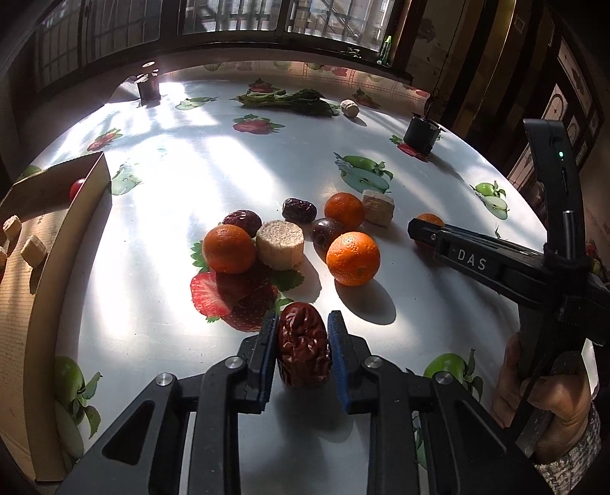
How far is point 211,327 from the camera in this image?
0.414 feet

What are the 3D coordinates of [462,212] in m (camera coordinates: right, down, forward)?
(0.213, -0.059, 0.259)

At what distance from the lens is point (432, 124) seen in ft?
1.125

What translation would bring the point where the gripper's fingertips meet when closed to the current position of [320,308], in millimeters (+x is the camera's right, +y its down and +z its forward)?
(11, -1, 16)

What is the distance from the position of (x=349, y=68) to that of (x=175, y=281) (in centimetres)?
131.8

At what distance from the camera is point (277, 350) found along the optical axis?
10.2cm

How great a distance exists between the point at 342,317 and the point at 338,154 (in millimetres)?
232

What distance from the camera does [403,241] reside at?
200 mm

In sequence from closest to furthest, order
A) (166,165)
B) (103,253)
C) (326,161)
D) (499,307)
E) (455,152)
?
(103,253) < (499,307) < (166,165) < (326,161) < (455,152)

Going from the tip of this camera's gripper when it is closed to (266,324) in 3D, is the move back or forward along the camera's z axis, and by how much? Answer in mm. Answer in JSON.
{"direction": "back", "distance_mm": 26}

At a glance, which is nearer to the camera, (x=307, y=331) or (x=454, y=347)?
(x=307, y=331)

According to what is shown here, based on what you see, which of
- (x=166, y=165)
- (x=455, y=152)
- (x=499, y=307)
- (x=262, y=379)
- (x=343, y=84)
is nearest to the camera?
(x=262, y=379)

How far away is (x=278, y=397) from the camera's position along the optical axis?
0.358ft

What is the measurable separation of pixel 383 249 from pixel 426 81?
4.830ft

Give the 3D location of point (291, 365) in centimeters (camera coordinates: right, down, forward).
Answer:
(-0.5, 4.9, 9.6)

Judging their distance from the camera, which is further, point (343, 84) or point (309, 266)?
point (343, 84)

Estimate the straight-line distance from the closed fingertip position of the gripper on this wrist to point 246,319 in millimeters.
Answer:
34

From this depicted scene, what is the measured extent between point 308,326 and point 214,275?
7.6 cm

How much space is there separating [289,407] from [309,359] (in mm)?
38

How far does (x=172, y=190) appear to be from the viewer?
190 millimetres

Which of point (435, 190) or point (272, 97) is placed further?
point (272, 97)

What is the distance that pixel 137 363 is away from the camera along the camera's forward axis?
101 mm

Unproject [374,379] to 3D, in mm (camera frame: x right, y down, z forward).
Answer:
(25, 43, 71)

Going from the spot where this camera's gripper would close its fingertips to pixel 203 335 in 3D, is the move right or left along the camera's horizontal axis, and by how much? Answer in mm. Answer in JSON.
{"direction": "left", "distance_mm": 59}

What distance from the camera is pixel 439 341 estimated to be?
14.4cm

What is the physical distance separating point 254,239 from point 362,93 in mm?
586

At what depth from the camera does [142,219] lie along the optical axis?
164 mm
